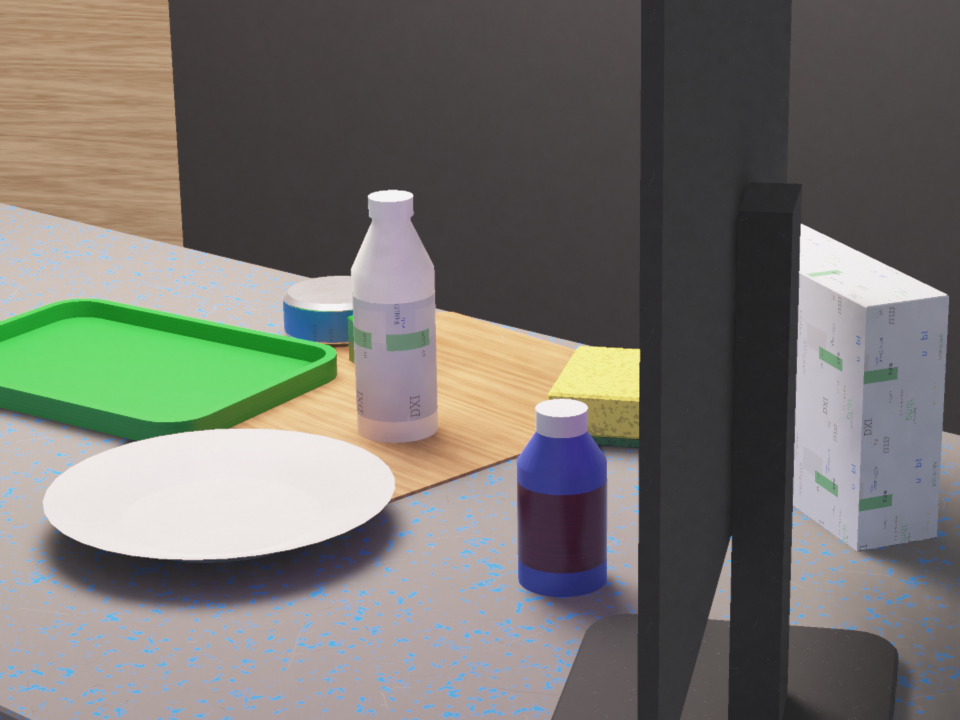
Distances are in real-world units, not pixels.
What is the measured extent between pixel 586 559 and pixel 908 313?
238mm

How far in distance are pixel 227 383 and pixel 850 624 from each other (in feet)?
1.881

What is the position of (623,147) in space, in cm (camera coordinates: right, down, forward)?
(13.4, -19.8, 209.5)

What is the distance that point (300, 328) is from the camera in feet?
5.717

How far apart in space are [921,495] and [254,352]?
0.578 m

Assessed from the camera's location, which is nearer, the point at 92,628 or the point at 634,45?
the point at 92,628

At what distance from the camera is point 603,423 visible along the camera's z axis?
152.1 cm

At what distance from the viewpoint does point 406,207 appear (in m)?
1.505

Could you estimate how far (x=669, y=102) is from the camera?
2.572 feet

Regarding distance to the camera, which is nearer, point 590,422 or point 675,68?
point 675,68

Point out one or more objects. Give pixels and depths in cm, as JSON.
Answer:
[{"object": "tray", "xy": [149, 369], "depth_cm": 168.9}]

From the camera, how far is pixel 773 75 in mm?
1198

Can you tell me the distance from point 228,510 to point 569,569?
24.5cm

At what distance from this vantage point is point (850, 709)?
1.141m

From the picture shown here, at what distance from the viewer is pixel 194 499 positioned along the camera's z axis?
1436 millimetres

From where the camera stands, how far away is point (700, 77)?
871mm

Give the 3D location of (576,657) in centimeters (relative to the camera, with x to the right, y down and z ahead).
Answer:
(5.2, 16.0, 120.6)
